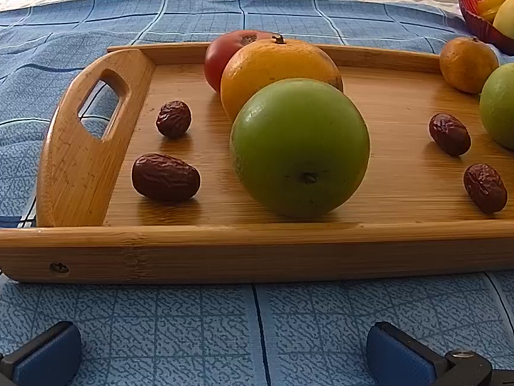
Input: Of the wooden tray near <433, 230> and the red tomato near <223, 43>, which sits deeper in the scene? Reply in plain English.
Output: Checking the wooden tray near <433, 230> against the red tomato near <223, 43>, the farther from the camera turns out to be the red tomato.
Input: is the green apple near <298, 144> thinner than 0.9 inches across
Answer yes or no.
Output: no
Input: How far away from the viewer does the green apple near <298, 144> sit? Reply in plain English.
Output: The distance between the lens and the green apple near <298, 144> is 6.4 inches.
